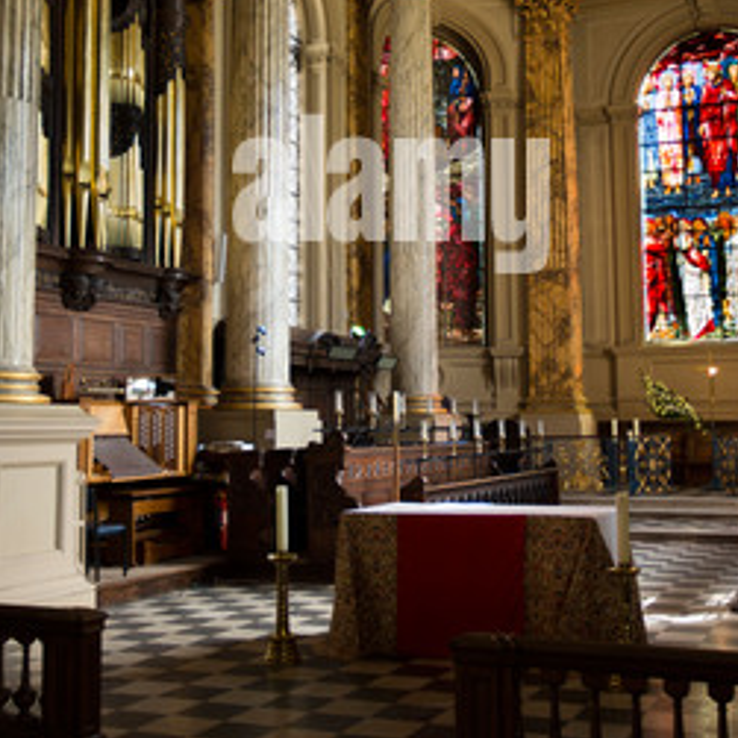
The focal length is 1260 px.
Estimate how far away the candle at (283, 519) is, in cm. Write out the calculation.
Edge pixels: (282, 484), (282, 553)
Actual size ≈ 31.3 cm
Size in pixels = 553 − 484 = 69 px
Distance = focal length × actual size ÷ size in pixels = 1260 × 31.3 ÷ 69 = 571.6 cm
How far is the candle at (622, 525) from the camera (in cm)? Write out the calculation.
Edge pixels: (622, 492), (624, 567)
Actual size ≈ 28.6 cm
Size in pixels = √((624 − 622)² + (567 − 492)²) = 75 px
Distance = focal length × actual size ÷ size in pixels = 1260 × 28.6 ÷ 75 = 480.5 cm
